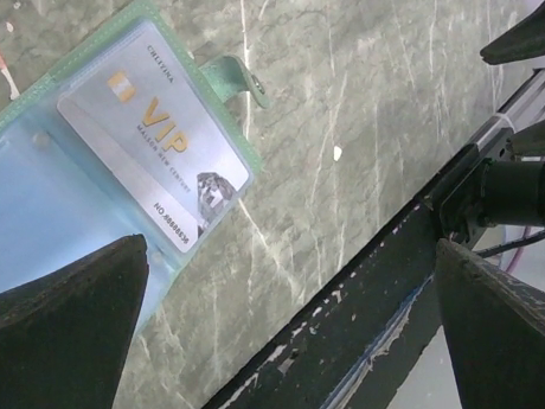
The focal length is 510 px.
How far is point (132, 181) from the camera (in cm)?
21.4
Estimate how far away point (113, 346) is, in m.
0.12
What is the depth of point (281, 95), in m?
0.30
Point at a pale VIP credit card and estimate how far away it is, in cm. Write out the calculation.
Location: (132, 107)
Opposite edges: (98, 59), (226, 207)
Size in the image = sqrt((226 - 98)^2 + (207 - 59)^2) = 196 px
Real size ≈ 8.8 cm
Distance = focal length * real size / size in the image = 510 * 8.8 / 196 = 22.9 cm
